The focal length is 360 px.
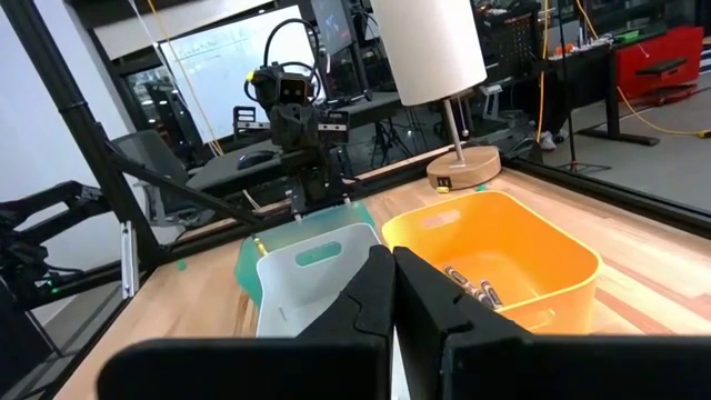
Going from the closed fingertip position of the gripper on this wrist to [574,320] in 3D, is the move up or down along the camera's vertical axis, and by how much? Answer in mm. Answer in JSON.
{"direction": "down", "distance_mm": 65}

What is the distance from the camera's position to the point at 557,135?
3.035 metres

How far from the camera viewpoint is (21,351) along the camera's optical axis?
205.5 centimetres

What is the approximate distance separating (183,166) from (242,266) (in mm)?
2839

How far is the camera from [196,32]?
2.687 metres

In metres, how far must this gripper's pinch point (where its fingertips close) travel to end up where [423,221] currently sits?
0.324

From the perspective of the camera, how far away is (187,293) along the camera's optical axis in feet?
1.890

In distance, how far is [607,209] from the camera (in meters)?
0.458

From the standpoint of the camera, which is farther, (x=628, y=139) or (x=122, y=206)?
(x=628, y=139)

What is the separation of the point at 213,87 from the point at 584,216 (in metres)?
2.917

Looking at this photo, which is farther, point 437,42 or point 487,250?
point 437,42

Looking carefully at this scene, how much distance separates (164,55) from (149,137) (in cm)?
65.1

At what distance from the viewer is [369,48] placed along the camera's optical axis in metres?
1.215

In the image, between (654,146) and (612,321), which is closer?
(612,321)

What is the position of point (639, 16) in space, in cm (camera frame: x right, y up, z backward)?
(269.9, 179.7, -348.8)

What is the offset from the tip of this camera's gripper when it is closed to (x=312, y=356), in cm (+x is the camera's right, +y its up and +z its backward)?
(-1.5, 0.4, 7.5)

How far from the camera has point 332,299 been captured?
0.434m

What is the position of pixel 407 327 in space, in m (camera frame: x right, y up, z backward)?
(0.010, -0.030, -0.084)

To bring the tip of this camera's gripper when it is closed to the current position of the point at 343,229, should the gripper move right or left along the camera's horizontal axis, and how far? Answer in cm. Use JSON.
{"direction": "left", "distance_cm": 3.3}

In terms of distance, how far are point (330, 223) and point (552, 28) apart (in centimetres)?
261.9

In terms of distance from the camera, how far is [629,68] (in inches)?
130.55

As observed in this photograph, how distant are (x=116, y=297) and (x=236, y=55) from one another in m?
2.515

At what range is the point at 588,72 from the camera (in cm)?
295.2

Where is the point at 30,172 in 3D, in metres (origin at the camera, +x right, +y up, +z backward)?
(-2.133, 0.175, -2.290)

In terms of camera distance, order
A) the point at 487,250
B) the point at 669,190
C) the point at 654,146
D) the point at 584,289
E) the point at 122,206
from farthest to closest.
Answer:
1. the point at 654,146
2. the point at 669,190
3. the point at 122,206
4. the point at 487,250
5. the point at 584,289

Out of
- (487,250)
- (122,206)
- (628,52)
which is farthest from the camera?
(628,52)

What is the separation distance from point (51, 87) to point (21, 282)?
39.4 centimetres
